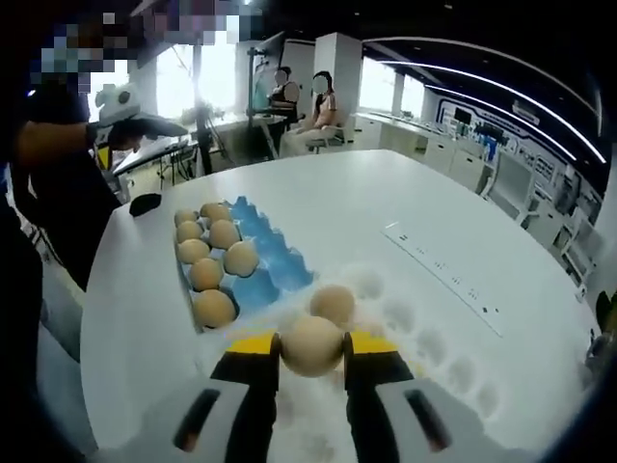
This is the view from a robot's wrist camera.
[INFO] estimated 3D distance, the spot at pixel (219, 317) to the spot at pixel (416, 101): 725.8 cm
[INFO] the spot at pixel (199, 87) depth from viewpoint: 48.0 cm
[INFO] excess range of the spot at pixel (410, 132) relative to the spot at pixel (445, 282): 260.8 cm
[INFO] larger camera distance the spot at pixel (262, 274) or the spot at pixel (471, 187): The spot at pixel (471, 187)
[INFO] range offset the spot at pixel (416, 101) behind the spot at pixel (219, 317): 460.1 cm
[INFO] straight-line distance the spot at pixel (262, 274) to the spot at pixel (199, 87): 70.0 cm
